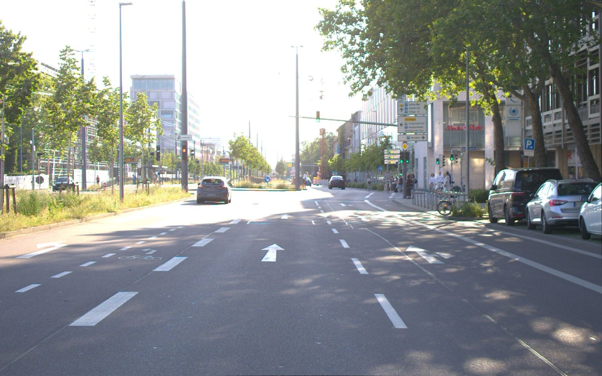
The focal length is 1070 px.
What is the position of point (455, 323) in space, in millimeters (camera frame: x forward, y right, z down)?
(11024, 1606, 1423)

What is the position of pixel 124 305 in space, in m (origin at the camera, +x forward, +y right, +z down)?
(12.16, -1.97, 1.36)

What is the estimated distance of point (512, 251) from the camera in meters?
21.9

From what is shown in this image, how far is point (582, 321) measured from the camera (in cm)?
1148

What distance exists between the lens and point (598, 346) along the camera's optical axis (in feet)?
32.0

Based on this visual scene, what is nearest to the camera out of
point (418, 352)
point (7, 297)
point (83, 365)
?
point (83, 365)

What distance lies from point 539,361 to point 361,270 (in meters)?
8.18

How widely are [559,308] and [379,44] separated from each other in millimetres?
33416

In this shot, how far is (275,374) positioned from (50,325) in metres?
3.28

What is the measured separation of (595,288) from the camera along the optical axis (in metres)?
14.9

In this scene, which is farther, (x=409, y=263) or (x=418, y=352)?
(x=409, y=263)

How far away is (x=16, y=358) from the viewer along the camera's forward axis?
8726 mm

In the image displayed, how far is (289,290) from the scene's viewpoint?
13923 millimetres

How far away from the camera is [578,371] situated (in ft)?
27.7

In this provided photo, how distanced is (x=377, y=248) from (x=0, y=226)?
850cm

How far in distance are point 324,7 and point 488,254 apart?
32907mm

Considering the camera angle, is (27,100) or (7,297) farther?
(27,100)

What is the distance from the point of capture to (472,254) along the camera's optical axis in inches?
828

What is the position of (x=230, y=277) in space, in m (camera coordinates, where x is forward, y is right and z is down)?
(15.45, -0.98, 1.34)

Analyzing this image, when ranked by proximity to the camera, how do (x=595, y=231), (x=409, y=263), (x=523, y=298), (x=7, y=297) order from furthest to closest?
(x=595, y=231) > (x=409, y=263) > (x=523, y=298) > (x=7, y=297)

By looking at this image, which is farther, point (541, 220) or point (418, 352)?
point (541, 220)

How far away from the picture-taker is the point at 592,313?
1214 centimetres

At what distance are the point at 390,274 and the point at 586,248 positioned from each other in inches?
320
